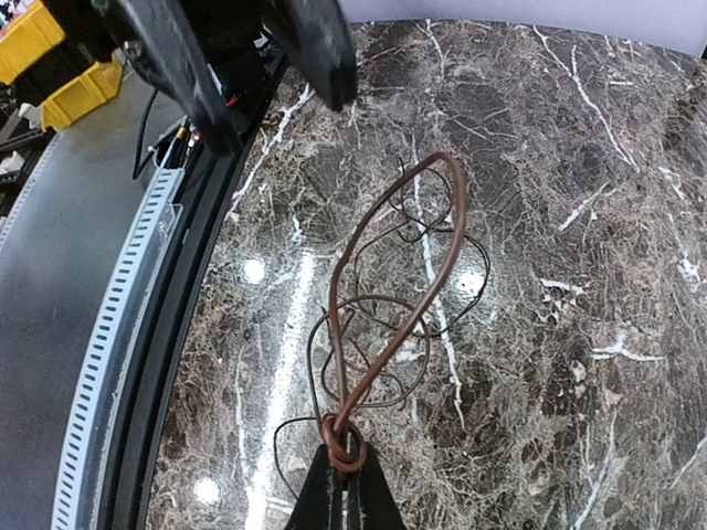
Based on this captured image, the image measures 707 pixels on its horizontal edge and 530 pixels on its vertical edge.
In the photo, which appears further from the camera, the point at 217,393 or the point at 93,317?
the point at 93,317

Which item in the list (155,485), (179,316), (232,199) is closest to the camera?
(155,485)

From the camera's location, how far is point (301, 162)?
0.382 m

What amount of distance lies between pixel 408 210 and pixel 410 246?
0.038m

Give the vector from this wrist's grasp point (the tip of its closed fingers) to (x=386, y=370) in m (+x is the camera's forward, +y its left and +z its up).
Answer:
(0.181, -0.032, -0.026)

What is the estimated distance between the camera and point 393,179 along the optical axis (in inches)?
13.76

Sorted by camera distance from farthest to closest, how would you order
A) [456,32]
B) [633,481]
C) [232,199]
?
[456,32], [232,199], [633,481]

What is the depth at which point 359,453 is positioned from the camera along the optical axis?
0.084m

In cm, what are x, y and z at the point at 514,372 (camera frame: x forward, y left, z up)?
(25.3, -12.6, -7.9)

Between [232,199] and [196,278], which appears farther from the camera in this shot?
[232,199]

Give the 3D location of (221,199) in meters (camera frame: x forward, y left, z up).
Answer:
(0.385, 0.129, 0.071)

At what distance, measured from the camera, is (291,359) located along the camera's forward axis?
292 mm

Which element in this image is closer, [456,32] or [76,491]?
[76,491]

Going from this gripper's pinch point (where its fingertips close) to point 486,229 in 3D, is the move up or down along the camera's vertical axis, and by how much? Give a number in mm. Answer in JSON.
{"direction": "up", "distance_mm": 84}

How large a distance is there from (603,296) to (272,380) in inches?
10.98

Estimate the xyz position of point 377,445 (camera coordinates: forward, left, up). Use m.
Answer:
(0.251, -0.024, -0.129)

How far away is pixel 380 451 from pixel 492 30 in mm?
539

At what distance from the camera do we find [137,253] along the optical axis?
1.223 feet

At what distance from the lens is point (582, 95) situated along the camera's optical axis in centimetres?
35.7

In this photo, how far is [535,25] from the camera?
43.4 cm

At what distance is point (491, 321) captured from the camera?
0.898ft

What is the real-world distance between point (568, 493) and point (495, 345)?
0.421 feet

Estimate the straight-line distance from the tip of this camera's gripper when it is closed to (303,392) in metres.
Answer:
0.193

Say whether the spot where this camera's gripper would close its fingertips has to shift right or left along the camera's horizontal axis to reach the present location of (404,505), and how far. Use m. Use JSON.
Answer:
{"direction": "right", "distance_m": 0.043}

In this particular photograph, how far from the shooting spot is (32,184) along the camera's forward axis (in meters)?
0.509

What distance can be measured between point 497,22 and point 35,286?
0.752 metres

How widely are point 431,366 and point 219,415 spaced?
0.174 metres
